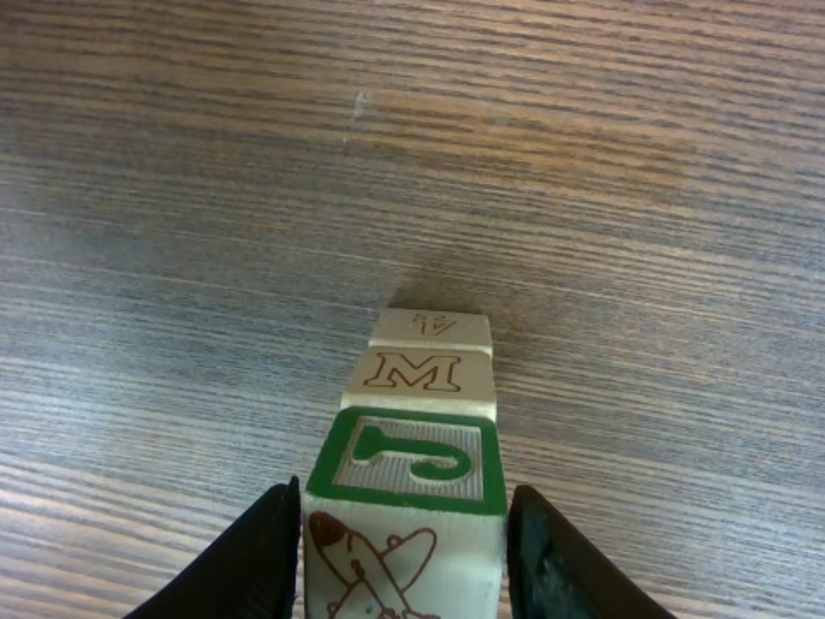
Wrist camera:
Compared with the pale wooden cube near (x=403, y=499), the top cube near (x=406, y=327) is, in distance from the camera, farther.
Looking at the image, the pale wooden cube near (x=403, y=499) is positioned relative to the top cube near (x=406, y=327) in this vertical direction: down.
